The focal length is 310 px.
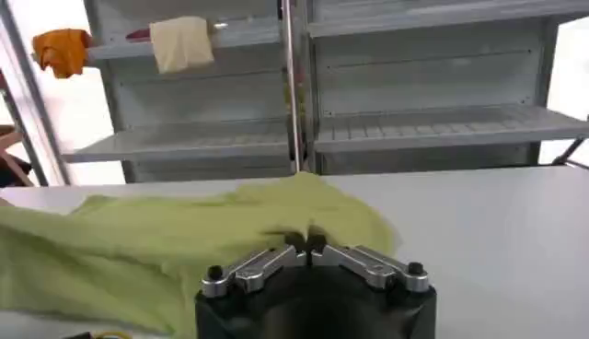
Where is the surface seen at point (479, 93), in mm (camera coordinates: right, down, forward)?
(756, -341, 1265)

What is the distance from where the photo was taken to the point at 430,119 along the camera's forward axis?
1.199m

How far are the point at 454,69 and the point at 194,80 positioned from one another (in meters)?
1.119

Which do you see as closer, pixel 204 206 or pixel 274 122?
pixel 204 206

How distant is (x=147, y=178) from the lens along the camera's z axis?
5.077 feet

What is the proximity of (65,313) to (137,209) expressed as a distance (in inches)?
8.13

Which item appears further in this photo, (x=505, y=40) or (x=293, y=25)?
(x=505, y=40)

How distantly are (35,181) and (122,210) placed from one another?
6.467ft

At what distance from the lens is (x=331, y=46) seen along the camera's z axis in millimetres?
1270

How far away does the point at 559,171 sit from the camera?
522 millimetres

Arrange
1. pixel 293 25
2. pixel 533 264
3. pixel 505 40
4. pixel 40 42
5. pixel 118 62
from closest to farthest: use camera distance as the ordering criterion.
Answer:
pixel 533 264 → pixel 293 25 → pixel 40 42 → pixel 505 40 → pixel 118 62

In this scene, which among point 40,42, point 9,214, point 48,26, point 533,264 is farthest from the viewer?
point 48,26

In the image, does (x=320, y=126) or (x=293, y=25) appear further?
(x=320, y=126)

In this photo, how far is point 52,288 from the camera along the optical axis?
0.301 meters

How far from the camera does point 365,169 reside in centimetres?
142.1

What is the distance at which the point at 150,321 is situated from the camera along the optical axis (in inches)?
10.95

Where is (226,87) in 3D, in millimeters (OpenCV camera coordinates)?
(-323, -398, 1377)

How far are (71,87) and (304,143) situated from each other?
61.72 inches

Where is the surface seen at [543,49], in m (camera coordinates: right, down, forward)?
(0.957, -0.491, 1.177)

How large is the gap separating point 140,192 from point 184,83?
0.947 metres

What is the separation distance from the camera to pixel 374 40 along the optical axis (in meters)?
1.241

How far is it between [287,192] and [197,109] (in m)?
1.069

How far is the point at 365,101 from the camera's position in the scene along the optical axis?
133.3 centimetres
